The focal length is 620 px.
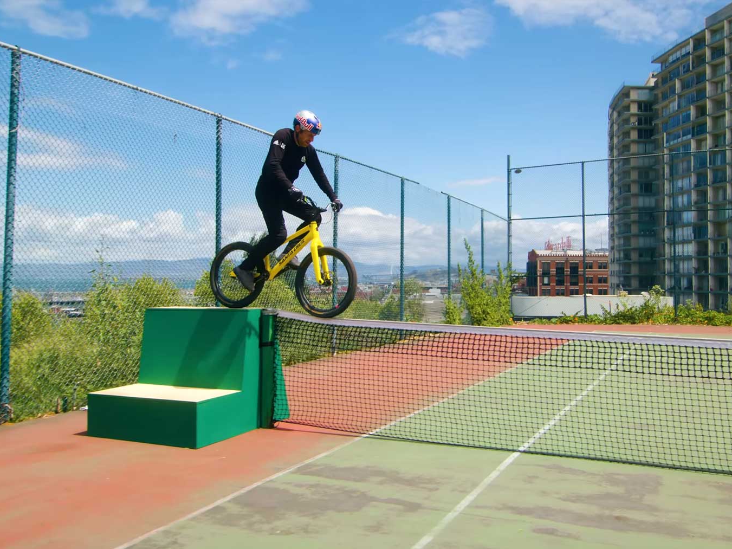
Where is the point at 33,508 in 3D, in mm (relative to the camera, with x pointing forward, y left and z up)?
(4056, 2082, -1473)

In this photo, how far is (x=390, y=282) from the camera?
13.3 metres

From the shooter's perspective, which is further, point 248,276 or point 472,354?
point 472,354

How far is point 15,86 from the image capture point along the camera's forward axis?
6.21 meters

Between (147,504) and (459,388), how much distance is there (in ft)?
16.6

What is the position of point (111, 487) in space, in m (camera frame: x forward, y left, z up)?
(4.46, 1.77, -1.49)

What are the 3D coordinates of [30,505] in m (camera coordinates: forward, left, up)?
(4.13, 2.14, -1.48)

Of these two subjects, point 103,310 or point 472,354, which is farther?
point 472,354

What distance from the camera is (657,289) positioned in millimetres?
20071

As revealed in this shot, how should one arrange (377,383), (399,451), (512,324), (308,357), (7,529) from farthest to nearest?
1. (512,324)
2. (308,357)
3. (377,383)
4. (399,451)
5. (7,529)

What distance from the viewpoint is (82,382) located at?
715cm

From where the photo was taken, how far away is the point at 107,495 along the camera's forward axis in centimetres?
428

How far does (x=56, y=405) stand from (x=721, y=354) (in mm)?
6973

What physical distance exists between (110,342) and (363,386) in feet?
10.1

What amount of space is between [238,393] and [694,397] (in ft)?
18.2

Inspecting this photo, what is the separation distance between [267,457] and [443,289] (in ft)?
38.0

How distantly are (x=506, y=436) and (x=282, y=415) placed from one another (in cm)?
228

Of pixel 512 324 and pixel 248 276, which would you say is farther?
pixel 512 324

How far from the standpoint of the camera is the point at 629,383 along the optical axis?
8.46 m

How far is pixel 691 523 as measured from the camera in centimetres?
358

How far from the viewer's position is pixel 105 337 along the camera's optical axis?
290 inches

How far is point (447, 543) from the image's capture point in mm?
3339

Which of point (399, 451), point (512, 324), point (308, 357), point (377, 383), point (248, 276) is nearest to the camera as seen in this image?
point (399, 451)
